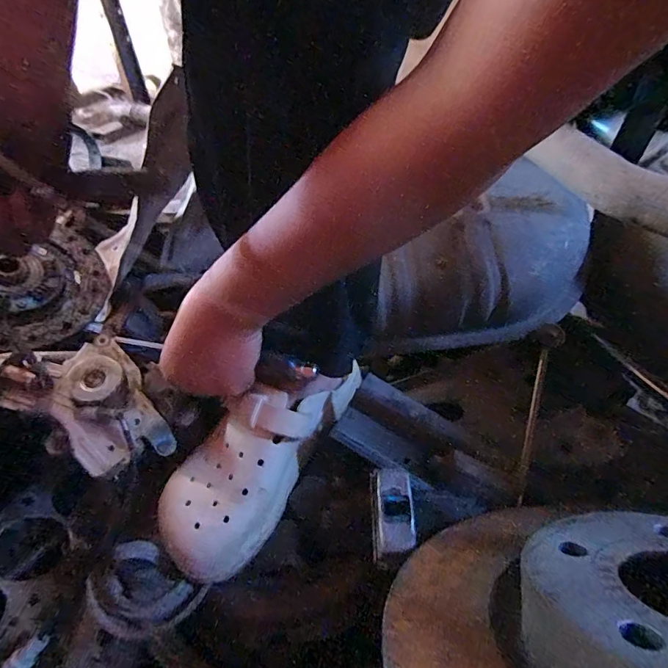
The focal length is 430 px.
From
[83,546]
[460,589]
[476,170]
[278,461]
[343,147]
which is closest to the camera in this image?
[476,170]

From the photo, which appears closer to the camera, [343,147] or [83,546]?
[343,147]

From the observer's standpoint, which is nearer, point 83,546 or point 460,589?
point 460,589

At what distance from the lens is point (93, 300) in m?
0.49

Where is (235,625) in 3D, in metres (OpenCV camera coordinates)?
(-0.081, 0.240, 0.352)

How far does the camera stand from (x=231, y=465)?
365 millimetres

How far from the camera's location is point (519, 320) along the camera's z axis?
0.49 m

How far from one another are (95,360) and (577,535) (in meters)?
0.40

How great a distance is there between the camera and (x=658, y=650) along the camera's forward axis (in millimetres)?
170

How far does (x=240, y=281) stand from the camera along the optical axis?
29.0cm

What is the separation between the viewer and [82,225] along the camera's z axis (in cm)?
51.6

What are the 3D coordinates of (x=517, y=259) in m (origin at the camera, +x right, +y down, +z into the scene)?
(0.200, -0.081, 0.466)

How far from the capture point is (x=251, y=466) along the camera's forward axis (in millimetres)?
359

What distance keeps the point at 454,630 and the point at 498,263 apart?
357 millimetres

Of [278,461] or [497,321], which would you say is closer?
[278,461]

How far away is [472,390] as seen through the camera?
0.47 meters

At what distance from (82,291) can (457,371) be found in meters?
0.44

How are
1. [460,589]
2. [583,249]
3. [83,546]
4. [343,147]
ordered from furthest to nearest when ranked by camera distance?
[583,249], [83,546], [460,589], [343,147]

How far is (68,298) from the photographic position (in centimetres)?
48.1

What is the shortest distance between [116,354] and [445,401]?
13.41 inches

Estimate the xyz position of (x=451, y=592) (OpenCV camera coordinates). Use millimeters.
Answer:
(70, 155, 255)

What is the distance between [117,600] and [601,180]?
541 millimetres

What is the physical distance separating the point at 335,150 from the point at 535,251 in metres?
0.32
